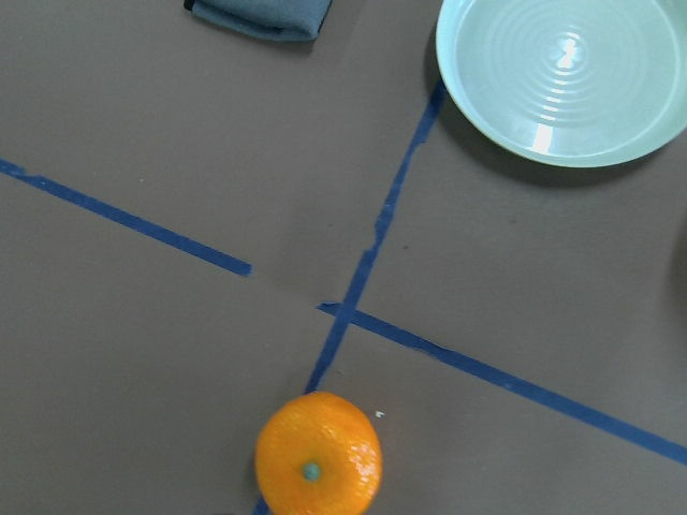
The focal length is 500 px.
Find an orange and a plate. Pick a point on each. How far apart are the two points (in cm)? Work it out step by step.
Orange: pixel (318, 455), depth ≈ 26.3 cm
Plate: pixel (573, 83), depth ≈ 34.3 cm
Gap in the image plane ≈ 28.4 cm
Depth gap = 34.3 - 26.3 = 8.0 cm
Straight-line distance = √(gap in the image plane² + depth gap²) = √(28.4² + 8.0²) = 29.5 cm
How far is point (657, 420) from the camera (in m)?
0.303
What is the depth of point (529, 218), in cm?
33.2
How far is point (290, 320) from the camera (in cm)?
33.4
